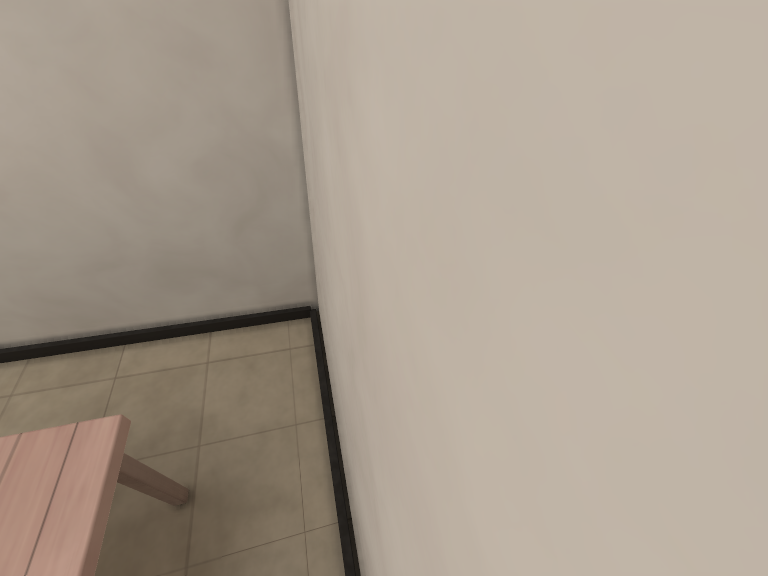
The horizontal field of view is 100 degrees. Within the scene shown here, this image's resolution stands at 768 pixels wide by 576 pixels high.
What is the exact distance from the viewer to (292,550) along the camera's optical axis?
1325 mm

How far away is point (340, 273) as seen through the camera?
564mm

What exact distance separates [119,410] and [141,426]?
6.20 inches

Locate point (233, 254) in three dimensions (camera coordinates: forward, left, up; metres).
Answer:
(1.628, 0.753, 0.168)

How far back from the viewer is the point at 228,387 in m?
1.746

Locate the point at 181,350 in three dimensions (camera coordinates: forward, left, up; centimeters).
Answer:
(186.3, 115.9, -35.8)

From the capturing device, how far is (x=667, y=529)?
0.062 meters

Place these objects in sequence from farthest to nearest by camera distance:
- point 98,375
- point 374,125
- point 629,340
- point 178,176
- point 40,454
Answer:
point 98,375 → point 178,176 → point 40,454 → point 374,125 → point 629,340

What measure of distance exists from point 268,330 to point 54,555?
4.317 ft

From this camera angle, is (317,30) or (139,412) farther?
(139,412)

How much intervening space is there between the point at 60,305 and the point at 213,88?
1.359m

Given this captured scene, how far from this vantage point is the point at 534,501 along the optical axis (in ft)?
0.333

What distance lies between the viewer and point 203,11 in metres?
0.956

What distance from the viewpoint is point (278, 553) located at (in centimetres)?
131.5

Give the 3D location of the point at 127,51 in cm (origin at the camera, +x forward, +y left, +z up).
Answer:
(97.9, 77.2, 71.2)

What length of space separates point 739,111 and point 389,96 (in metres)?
0.172

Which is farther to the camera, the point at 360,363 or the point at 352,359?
the point at 352,359

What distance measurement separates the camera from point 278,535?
1.353 metres

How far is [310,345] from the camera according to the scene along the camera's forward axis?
1.959 meters

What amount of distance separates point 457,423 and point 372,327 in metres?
0.188

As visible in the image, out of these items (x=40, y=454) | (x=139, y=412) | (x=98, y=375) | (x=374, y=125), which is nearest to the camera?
(x=374, y=125)

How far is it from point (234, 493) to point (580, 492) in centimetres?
175.1

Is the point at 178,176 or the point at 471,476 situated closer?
the point at 471,476
